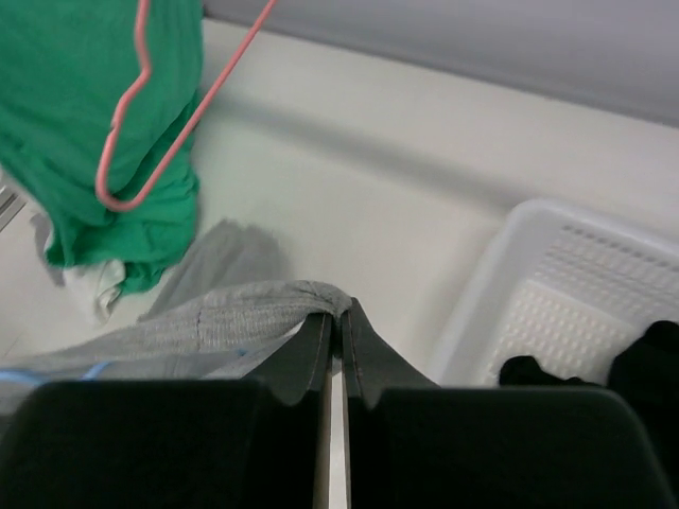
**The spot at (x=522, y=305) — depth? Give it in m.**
0.450

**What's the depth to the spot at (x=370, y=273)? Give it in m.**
0.495

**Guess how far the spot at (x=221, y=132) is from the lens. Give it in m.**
0.629

